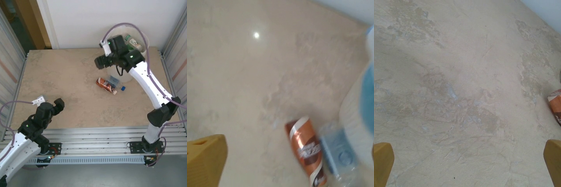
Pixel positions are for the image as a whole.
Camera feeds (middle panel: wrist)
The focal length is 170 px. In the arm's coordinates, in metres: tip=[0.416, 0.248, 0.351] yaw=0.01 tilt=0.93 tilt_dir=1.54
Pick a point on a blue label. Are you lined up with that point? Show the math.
Blue label: pixel (338, 151)
Going straight down, the gripper lands at: (293, 160)
Offset right in the picture ≈ 0.089 m
Offset up in the picture ≈ 0.016 m
Picture right, in the arm's axes = (cos(yaw), sin(yaw)) = (cos(0.01), sin(0.01)) = (1.000, 0.010)
Picture up, in the arm's axes = (-sin(yaw), cos(yaw)) = (-0.010, 1.000)
Move = offset right × picture right + offset up × picture up = 0.089 × (1.000, 0.010) + 0.016 × (-0.010, 1.000) = (0.089, 0.017) m
Target = tip + move = (0.416, 0.248) + (0.089, 0.017) = (0.505, 0.265) m
Distance to move = √(0.089² + 0.017²) = 0.091 m
Lined up (within 0.02 m)? 0.091 ≥ 0.02, so no
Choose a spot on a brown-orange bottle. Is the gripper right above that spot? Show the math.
Brown-orange bottle: pixel (307, 148)
Going straight down, the gripper lands at: (293, 160)
Offset right in the picture ≈ 0.026 m
Offset up in the picture ≈ 0.020 m
Picture right, in the arm's axes = (cos(yaw), sin(yaw)) = (cos(0.01), sin(0.01)) = (1.000, 0.010)
Picture up, in the arm's axes = (-sin(yaw), cos(yaw)) = (-0.010, 1.000)
Move = offset right × picture right + offset up × picture up = 0.026 × (1.000, 0.010) + 0.020 × (-0.010, 1.000) = (0.026, 0.020) m
Target = tip + move = (0.416, 0.248) + (0.026, 0.020) = (0.442, 0.268) m
Distance to move = √(0.026² + 0.020²) = 0.033 m
Lined up (within 0.02 m)? 0.033 ≥ 0.02, so no
